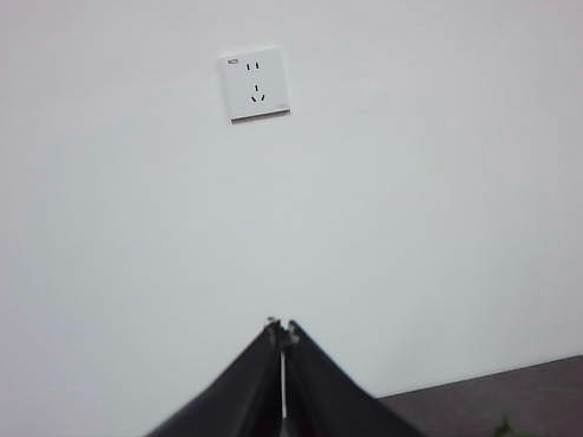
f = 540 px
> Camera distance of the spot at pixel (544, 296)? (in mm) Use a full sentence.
The camera sees the spot at pixel (544, 296) at a depth of 866 mm.
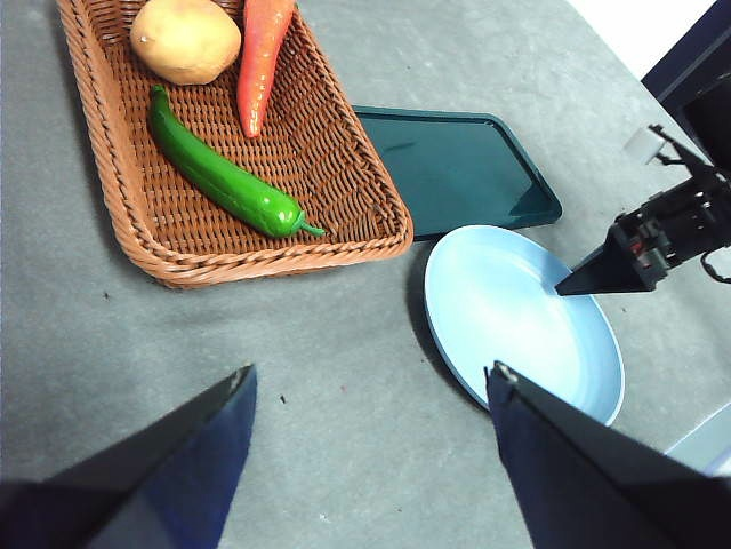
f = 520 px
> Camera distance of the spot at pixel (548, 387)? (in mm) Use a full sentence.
The camera sees the spot at pixel (548, 387) at a depth of 436 mm.
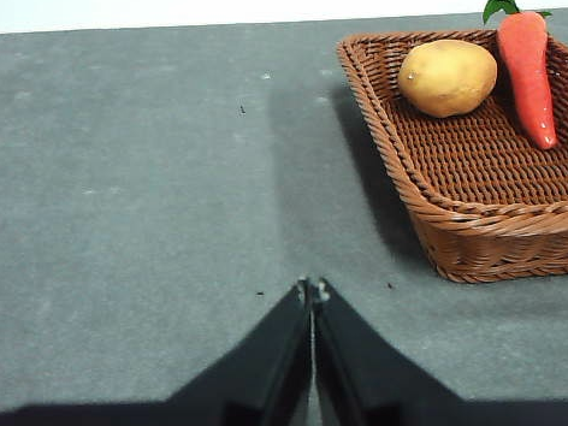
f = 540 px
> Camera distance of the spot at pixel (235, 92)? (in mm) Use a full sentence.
The camera sees the spot at pixel (235, 92) at a depth of 543 mm.
